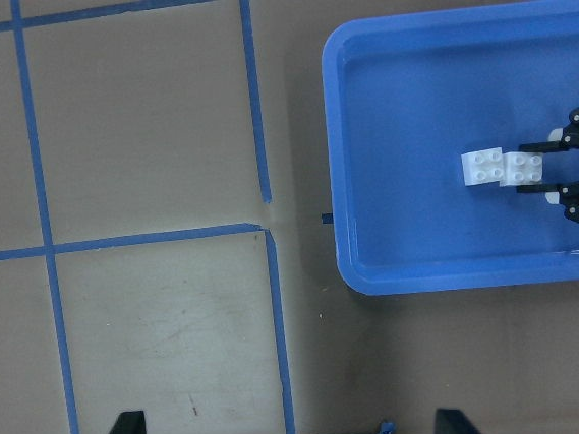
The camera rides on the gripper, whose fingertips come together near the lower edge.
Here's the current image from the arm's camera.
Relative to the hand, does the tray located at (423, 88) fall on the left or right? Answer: right
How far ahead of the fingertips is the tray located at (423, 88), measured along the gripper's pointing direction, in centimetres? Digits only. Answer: 33.9
